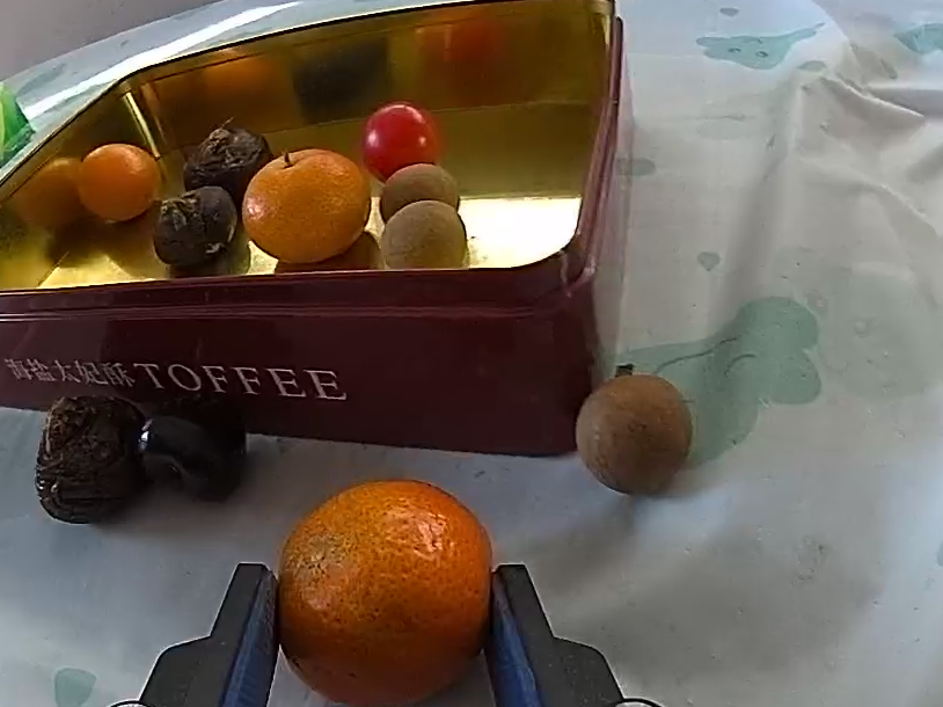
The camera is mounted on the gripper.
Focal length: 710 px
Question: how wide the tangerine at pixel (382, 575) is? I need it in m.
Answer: 0.034 m

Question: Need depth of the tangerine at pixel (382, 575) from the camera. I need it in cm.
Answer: 10.4 cm

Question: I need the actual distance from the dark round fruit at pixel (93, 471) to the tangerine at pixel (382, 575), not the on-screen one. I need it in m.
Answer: 0.098 m

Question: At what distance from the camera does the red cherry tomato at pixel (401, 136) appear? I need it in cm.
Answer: 23.2 cm

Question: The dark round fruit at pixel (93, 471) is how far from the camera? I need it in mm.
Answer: 169 mm

